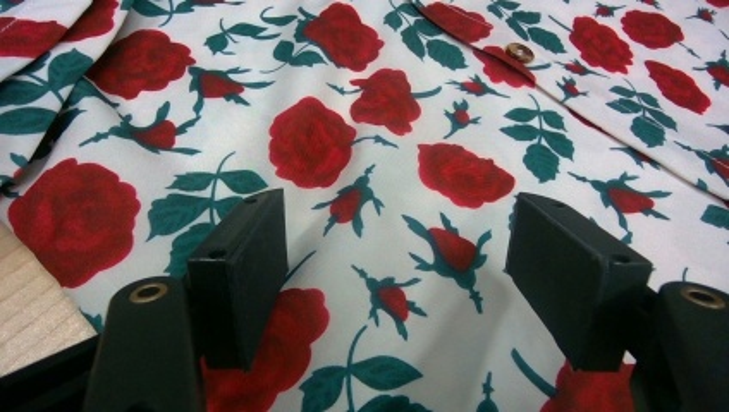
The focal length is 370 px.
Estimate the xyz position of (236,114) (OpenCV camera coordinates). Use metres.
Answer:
(-0.044, -0.032, 0.129)

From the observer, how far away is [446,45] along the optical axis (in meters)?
0.16

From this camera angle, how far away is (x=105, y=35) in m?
0.14

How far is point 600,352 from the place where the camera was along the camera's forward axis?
0.07 meters

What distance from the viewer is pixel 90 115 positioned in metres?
0.12

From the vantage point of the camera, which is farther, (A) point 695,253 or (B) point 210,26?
(B) point 210,26

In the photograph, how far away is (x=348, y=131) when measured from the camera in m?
0.13

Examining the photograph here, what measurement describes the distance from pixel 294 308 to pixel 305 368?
0.01 m

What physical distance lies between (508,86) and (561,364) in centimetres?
10.7

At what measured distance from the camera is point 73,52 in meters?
0.13

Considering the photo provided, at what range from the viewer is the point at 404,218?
116 mm

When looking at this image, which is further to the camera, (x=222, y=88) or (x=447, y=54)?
(x=447, y=54)

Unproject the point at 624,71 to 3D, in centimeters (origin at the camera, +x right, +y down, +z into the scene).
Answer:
(12.0, -6.3, 17.1)

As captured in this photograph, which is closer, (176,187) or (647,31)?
(176,187)

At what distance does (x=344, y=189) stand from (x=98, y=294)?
0.07 m

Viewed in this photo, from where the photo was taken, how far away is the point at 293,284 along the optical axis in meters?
0.10

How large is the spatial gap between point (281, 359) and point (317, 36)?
0.405 ft

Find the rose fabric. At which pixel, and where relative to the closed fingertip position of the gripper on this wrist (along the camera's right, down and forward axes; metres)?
[387, 95], offset (-0.001, -0.050, 0.029)
